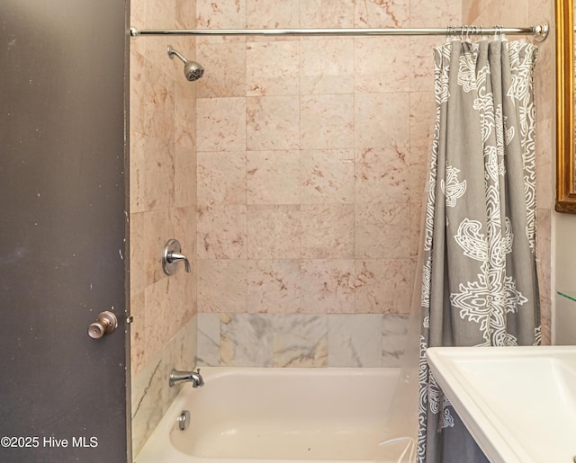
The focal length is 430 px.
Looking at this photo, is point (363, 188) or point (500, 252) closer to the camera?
point (500, 252)

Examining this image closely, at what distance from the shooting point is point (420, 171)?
6.79ft

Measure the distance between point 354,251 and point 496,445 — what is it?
1436mm

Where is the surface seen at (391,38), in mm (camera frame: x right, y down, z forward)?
(497, -926, 2070)

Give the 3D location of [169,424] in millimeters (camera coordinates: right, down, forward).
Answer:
(-443, 724, 1619)

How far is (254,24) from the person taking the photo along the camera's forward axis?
6.93 ft

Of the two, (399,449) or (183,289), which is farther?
(183,289)

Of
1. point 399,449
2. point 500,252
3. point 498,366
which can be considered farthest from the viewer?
point 399,449

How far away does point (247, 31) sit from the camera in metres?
1.45

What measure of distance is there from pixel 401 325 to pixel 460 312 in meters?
0.86

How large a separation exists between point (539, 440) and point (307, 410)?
1.38m

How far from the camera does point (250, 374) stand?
83.0 inches

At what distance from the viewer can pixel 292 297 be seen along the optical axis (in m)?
2.13

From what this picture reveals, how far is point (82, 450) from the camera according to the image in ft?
3.73

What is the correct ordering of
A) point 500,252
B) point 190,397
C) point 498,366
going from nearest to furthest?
1. point 498,366
2. point 500,252
3. point 190,397

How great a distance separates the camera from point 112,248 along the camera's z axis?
1120 mm

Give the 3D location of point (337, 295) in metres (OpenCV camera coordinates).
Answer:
(0.24, 0.31, 2.11)

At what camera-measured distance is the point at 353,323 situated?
2.11 m

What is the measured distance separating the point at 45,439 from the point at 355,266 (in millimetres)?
1414

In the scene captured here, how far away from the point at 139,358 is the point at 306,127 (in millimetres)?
1270

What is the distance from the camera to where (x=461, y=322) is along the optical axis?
126 cm

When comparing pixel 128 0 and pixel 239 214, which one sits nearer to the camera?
pixel 128 0

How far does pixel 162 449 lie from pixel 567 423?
1189mm
